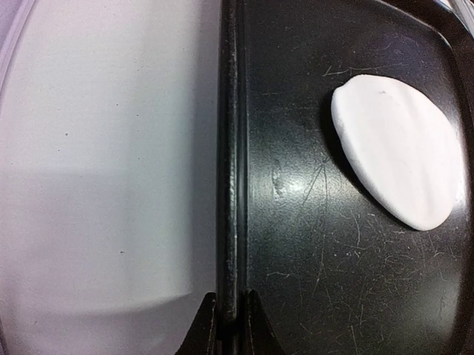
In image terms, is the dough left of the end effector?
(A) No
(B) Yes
A
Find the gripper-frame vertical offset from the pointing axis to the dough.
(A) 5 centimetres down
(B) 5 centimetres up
B
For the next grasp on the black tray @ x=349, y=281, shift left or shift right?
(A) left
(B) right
B
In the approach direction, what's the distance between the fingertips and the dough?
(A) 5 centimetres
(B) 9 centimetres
A
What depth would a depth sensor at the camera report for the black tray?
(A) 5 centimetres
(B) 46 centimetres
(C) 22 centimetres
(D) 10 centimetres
D
